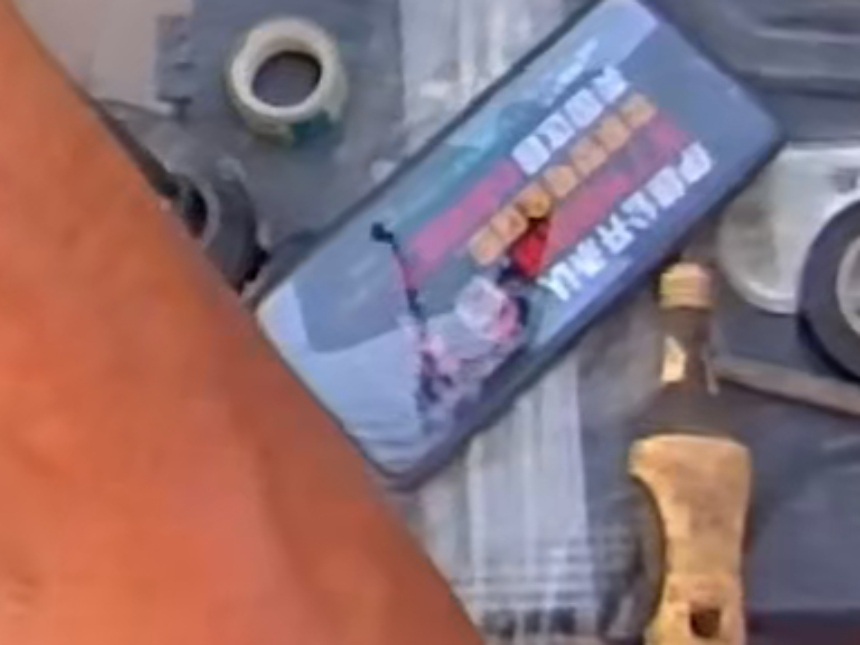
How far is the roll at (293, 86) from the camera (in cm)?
55.4
